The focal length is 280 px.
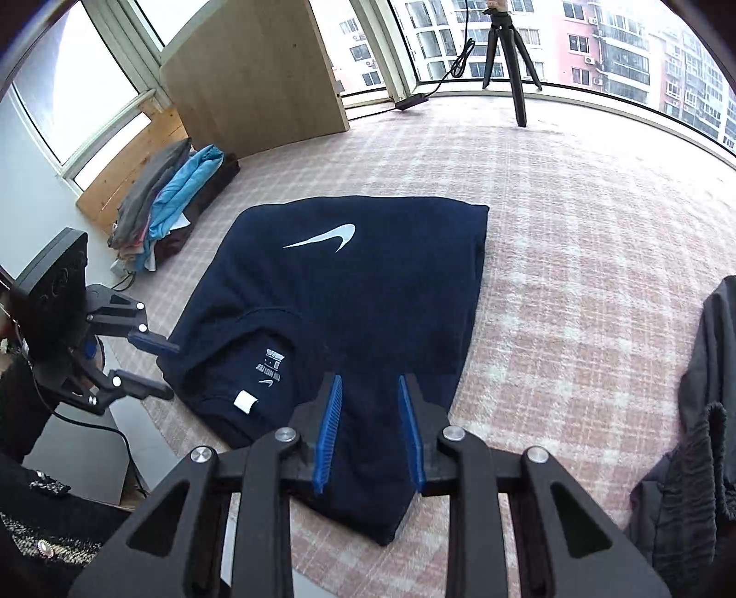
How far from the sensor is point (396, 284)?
21.4 centimetres

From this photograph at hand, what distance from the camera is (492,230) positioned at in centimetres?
23.1

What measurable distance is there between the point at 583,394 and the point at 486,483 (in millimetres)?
140

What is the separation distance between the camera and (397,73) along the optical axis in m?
0.403

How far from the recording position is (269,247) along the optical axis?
290 mm

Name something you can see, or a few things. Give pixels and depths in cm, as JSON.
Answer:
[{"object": "navy T-shirt", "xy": [349, 294], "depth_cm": 22.5}, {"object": "pink plaid cloth", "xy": [574, 229], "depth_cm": 19.9}]

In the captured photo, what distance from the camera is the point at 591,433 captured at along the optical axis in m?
0.122

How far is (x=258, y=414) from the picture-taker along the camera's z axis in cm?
19.2

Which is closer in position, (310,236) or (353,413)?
(353,413)

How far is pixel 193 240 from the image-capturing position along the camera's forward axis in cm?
45.0

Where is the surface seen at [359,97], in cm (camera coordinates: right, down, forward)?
(-1.6, -45.6, 50.5)

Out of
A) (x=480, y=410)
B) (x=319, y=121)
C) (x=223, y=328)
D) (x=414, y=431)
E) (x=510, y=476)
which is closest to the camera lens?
(x=510, y=476)

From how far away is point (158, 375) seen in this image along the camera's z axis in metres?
0.293

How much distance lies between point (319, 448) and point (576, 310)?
0.639 feet

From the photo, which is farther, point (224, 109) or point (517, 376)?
point (224, 109)

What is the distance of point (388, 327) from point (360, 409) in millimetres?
61

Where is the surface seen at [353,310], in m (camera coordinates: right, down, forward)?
(-0.010, 0.004, 0.217)

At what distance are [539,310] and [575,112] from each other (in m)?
0.401
